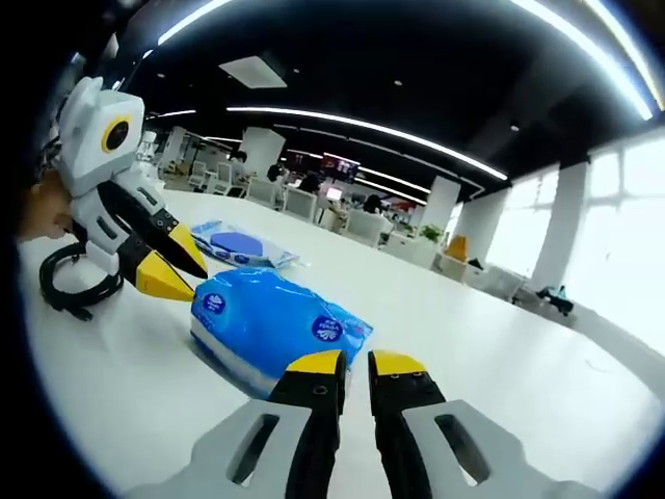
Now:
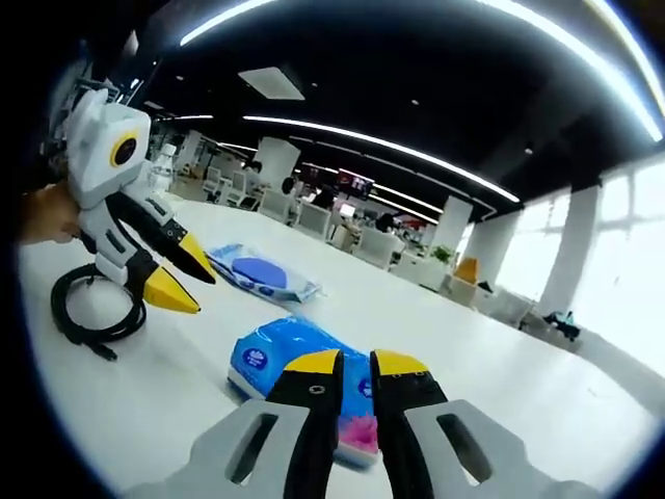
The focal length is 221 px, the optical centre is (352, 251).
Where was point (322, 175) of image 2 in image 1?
[307, 161]
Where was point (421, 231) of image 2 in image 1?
[410, 212]
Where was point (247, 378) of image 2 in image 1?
[205, 324]
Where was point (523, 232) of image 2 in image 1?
[511, 209]
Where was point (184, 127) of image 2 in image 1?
[168, 124]
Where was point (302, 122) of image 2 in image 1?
[286, 109]
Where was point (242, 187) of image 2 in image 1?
[228, 178]
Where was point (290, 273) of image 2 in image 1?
[267, 244]
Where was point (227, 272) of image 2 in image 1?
[204, 245]
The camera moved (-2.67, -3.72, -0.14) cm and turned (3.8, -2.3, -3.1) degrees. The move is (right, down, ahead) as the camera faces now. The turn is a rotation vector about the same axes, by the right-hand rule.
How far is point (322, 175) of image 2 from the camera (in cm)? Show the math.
Same point in image 1: (307, 161)
Lens distortion: too large to triangulate
Depth ≈ 458.6 cm
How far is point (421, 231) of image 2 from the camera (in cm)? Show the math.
Same point in image 1: (410, 212)
Lens distortion: small
Corrected for the turn = (410, 212) rotated by (-3.8, 2.3, 3.1) degrees = (421, 230)
Parallax in y = 230 − 231 = -1 px, too small to triangulate
Depth ≈ 479.2 cm
